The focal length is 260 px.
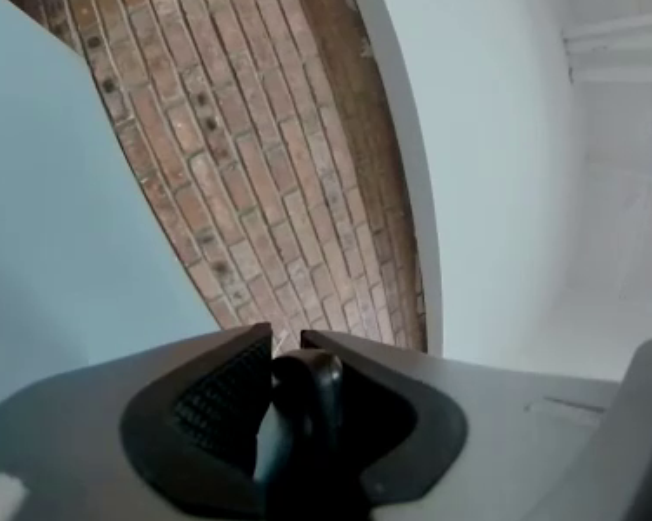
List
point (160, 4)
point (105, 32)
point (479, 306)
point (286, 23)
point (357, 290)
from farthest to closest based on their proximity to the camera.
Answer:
point (479, 306)
point (357, 290)
point (286, 23)
point (160, 4)
point (105, 32)

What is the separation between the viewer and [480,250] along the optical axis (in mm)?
917

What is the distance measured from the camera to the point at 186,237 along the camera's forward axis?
572 millimetres

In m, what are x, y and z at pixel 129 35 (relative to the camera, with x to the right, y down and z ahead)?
(-0.406, -0.461, 0.324)

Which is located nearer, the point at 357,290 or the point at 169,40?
the point at 169,40

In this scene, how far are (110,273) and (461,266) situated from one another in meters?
0.963

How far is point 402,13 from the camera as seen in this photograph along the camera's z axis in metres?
0.453

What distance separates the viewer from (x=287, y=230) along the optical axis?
2.270 ft

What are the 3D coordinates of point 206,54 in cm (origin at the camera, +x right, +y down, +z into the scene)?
(-25.5, -44.6, 42.0)

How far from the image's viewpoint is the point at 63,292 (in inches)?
6.73

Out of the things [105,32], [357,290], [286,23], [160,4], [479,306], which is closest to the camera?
[105,32]

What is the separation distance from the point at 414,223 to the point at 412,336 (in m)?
0.581

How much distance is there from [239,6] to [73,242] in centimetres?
60.9

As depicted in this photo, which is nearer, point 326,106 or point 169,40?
point 169,40

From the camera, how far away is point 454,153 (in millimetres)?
683

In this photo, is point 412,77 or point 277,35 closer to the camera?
point 277,35

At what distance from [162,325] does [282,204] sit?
1.349 ft

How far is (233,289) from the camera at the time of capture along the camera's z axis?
0.687 meters

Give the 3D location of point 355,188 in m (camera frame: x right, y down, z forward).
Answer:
(0.089, -0.205, 0.742)

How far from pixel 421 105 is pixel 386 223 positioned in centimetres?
38.2

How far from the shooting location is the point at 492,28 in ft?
1.940

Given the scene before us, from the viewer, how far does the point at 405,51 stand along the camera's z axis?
49.7 cm

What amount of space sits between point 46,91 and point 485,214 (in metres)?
1.143
